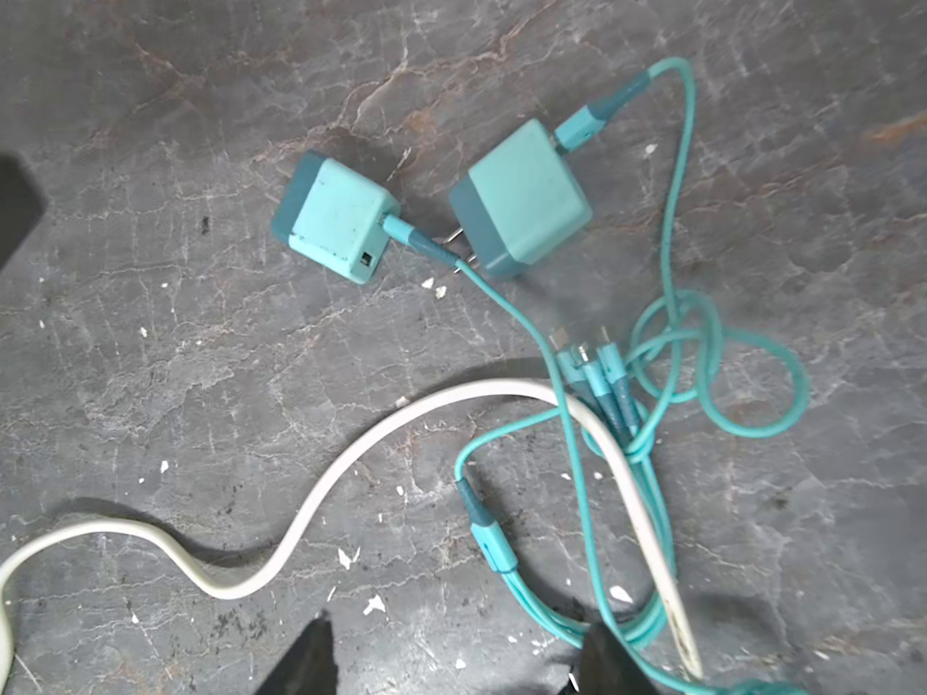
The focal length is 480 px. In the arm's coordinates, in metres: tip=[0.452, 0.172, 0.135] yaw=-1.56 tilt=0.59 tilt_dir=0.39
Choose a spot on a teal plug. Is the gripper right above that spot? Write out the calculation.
Teal plug: at (519, 202)
Going straight down, the gripper lands at: (519, 508)
Gap right in the picture ≈ 0.004 m
Gap up in the picture ≈ 0.117 m
Picture right, in the arm's axes = (cos(yaw), sin(yaw)) = (cos(-1.56), sin(-1.56)) = (0.011, -1.000)
Picture up, in the arm's axes = (-sin(yaw), cos(yaw)) = (1.000, 0.011)
Move = gap right × picture right + gap up × picture up = 0.004 × (0.011, -1.000) + 0.117 × (1.000, 0.011) = (0.117, -0.003) m
New position = tip + move = (0.452, 0.172) + (0.117, -0.003) = (0.569, 0.169) m
Length of the move = √(0.117² + (-0.003)²) = 0.117 m
Lined up (within 0.02 m)? 0.117 ≥ 0.02, so no
